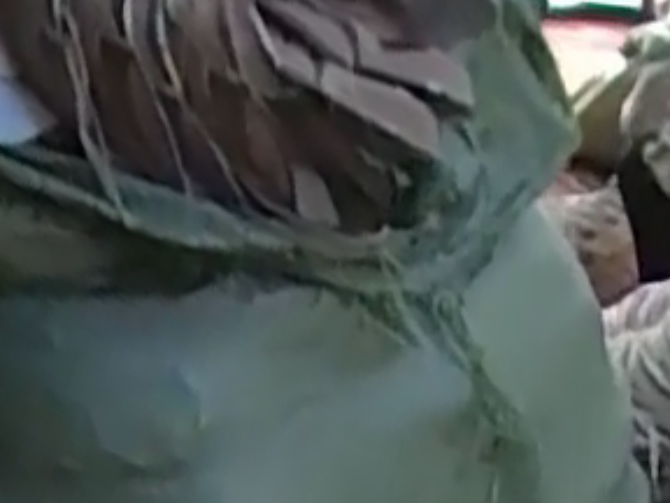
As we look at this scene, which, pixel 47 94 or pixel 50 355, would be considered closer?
pixel 50 355

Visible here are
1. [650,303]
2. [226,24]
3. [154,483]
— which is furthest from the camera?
[650,303]

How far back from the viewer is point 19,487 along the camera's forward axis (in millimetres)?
983

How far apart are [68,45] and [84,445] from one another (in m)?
0.314

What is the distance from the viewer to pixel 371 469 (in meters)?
0.995

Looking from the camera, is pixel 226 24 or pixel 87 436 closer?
pixel 87 436

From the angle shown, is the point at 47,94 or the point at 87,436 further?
the point at 47,94

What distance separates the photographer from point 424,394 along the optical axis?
1.041m

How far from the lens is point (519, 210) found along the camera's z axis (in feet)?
3.674

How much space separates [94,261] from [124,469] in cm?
15.1

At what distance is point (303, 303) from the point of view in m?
1.008

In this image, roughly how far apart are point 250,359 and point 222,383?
2.7 centimetres

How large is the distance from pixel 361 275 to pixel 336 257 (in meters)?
0.033

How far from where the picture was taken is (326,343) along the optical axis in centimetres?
100.4

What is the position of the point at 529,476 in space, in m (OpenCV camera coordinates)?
(0.155, 0.180, 1.094)

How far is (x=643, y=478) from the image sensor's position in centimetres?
140.1

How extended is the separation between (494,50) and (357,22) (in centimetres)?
19.7

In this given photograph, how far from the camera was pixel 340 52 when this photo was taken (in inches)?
41.48

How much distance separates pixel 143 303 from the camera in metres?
0.992

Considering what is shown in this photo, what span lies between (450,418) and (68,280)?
0.303 metres

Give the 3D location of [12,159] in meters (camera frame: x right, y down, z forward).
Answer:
(-0.232, -0.066, 0.984)

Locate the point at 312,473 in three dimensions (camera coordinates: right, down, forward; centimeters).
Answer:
(-1.6, 16.0, 98.3)

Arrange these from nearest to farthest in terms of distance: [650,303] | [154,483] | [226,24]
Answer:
[154,483] < [226,24] < [650,303]
